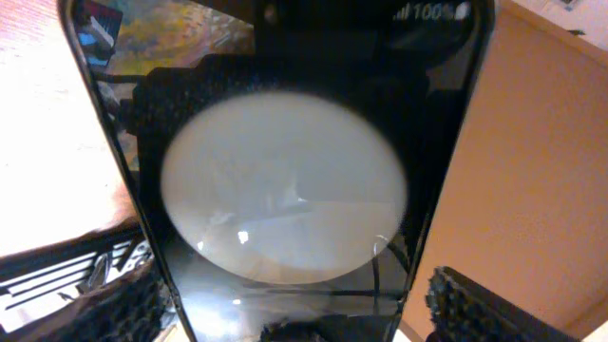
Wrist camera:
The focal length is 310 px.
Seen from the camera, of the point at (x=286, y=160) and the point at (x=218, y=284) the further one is the point at (x=218, y=284).
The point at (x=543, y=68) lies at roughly 0.740 m from the camera.
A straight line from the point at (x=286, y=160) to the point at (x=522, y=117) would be 0.884 m long.
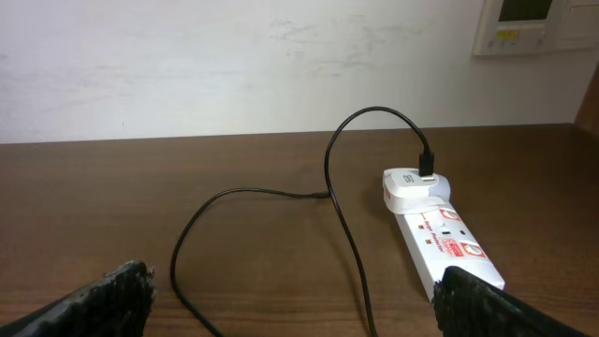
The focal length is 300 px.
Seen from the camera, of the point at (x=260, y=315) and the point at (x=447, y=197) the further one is the point at (x=447, y=197).
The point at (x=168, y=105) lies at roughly 0.603 m from the camera.
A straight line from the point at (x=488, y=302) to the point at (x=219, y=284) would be 0.276 m long.
